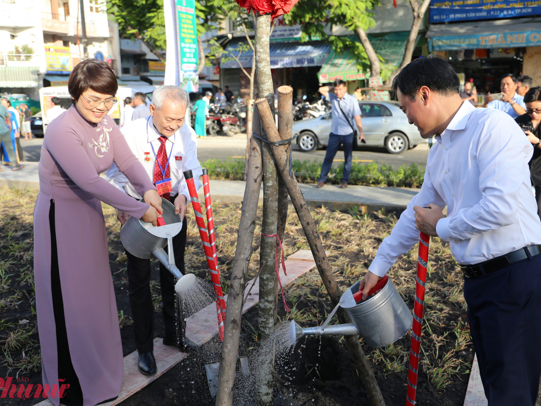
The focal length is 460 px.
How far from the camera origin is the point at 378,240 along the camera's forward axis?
17.1 feet

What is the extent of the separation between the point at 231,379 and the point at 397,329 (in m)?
0.81

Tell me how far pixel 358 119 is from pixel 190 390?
649 cm

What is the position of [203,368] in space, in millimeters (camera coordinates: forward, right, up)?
(3103, -456, -1125)

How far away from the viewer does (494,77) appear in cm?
1999

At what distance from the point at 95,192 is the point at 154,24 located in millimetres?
16589

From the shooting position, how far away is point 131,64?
4004 centimetres

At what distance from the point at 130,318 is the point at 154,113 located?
182 centimetres

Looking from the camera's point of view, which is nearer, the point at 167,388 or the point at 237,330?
the point at 237,330

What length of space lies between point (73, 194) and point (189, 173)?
68cm

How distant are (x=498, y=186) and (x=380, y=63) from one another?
1791cm

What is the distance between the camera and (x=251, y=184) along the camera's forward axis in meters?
2.26

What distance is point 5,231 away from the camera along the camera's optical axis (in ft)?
19.8

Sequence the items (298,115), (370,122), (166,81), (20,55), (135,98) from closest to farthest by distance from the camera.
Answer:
(166,81), (135,98), (370,122), (298,115), (20,55)

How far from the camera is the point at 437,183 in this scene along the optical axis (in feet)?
6.73

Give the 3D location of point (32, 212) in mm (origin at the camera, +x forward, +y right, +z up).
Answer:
(6903, -3569, -142)

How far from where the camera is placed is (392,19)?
1917 centimetres

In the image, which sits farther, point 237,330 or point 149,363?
point 149,363

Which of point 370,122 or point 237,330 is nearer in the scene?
point 237,330

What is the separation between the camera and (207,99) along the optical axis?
18.9 metres

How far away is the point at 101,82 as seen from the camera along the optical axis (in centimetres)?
243

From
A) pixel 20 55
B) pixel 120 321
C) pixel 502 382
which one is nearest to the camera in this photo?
pixel 502 382

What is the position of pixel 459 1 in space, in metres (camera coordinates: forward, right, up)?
(17.54, 7.33, 7.78)
